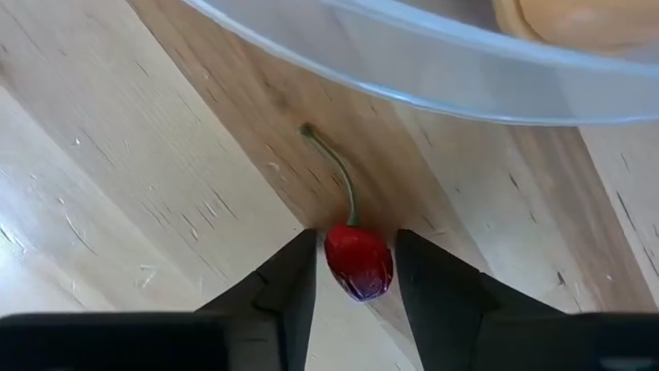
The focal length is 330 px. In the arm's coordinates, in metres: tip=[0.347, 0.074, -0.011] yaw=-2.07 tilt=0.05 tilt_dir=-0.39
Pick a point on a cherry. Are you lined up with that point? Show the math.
Cherry: pixel (358, 261)
Where the gripper would land: (362, 246)
Gap right in the picture ~ -0.002 m
Gap up in the picture ~ -0.001 m
Picture right, in the arm's axes = (cos(yaw), sin(yaw)) = (cos(-2.07), sin(-2.07)) = (-0.479, -0.878)
Picture up, in the arm's axes = (-sin(yaw), cos(yaw)) = (0.878, -0.479)
Move = gap right * picture right + gap up * picture up = -0.002 * (-0.479, -0.878) + (-0.001) * (0.878, -0.479) = (0.000, 0.002) m
Goal = tip + move = (0.347, 0.074) + (0.000, 0.002) = (0.347, 0.076) m
Length of the move = sqrt(0.000**2 + 0.002**2) = 0.002 m
Lined up (within 0.02 m)? 0.002 < 0.02, so yes
